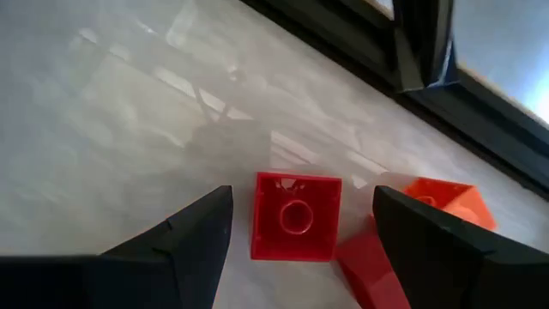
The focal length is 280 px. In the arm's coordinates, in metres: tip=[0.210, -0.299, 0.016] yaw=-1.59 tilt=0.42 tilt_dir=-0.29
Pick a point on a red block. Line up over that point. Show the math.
Red block: at (296, 206)
Where the gripper would land: (300, 201)
Error right in the image ≈ -0.002 m
Error up in the image ≈ -0.002 m
Image right, in the arm's axes = (cos(yaw), sin(yaw)) = (cos(-1.59), sin(-1.59)) = (-0.019, -1.000)
Image up, in the arm's axes = (-sin(yaw), cos(yaw)) = (1.000, -0.019)
Move = error right × image right + error up × image up = -0.002 × (-0.019, -1.000) + (-0.002) × (1.000, -0.019) = (-0.002, 0.002) m
New position = tip + move = (0.210, -0.299) + (-0.002, 0.002) = (0.208, -0.297) m
Distance to move = √((-0.002)² + 0.002²) = 0.003 m
Lined up before the move (within 0.02 m)? 0.003 < 0.02, so yes
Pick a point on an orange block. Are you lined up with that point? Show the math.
Orange block: at (455, 197)
Where the gripper would land: (300, 201)
Error right in the image ≈ 0.055 m
Error up in the image ≈ 0.002 m
Image right, in the arm's axes = (cos(yaw), sin(yaw)) = (cos(-1.59), sin(-1.59)) = (-0.019, -1.000)
Image up, in the arm's axes = (-sin(yaw), cos(yaw)) = (1.000, -0.019)
Move = error right × image right + error up × image up = 0.055 × (-0.019, -1.000) + 0.002 × (1.000, -0.019) = (0.001, -0.055) m
New position = tip + move = (0.210, -0.299) + (0.001, -0.055) = (0.211, -0.354) m
Distance to move = √(0.001² + (-0.055)²) = 0.055 m
Lined up (within 0.02 m)? 0.055 ≥ 0.02, so no
